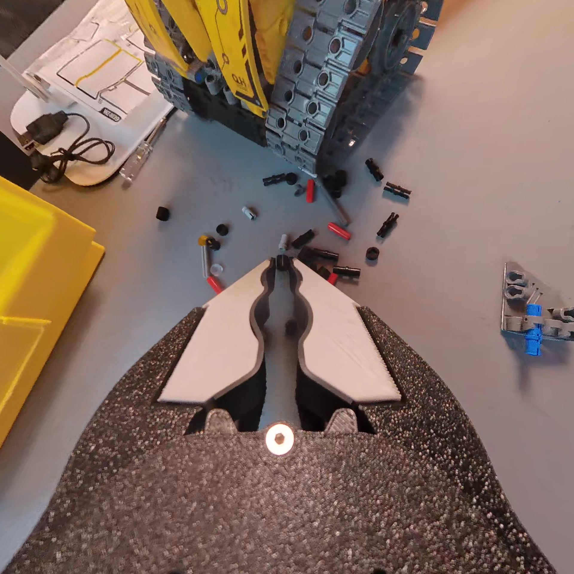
[request] Is the small black pin near (x=282, y=262) at less than 83 mm from the camera? Reply YES or NO.
[reply] NO.
[request] The instruction sheet near (x=93, y=68) is how far from the camera?
[reply] Approx. 208 mm.
[request] Quick one: the yellow tracked toy vehicle near (x=248, y=46) or the yellow bin near (x=37, y=279), which is farther out from the camera?
[reply] The yellow bin.
[request] Could you estimate how far the spot at pixel (x=543, y=459) is from the camera?
[reply] Approx. 112 mm.
[request] Would the spot at pixel (x=50, y=376) be farther from the viewpoint than the spot at pixel (x=27, y=122)? Reply YES or NO.
[reply] NO.
[request] Say how far the yellow tracked toy vehicle near (x=248, y=46) is from the instruction sheet near (x=93, y=68).
[reply] Approx. 206 mm.
[request] Along the viewing direction, how far away is the spot at pixel (x=105, y=195)?
[reply] Approx. 199 mm.
[request] I want to know how far the spot at pixel (x=475, y=318) is from the camera.
[reply] Approx. 130 mm.
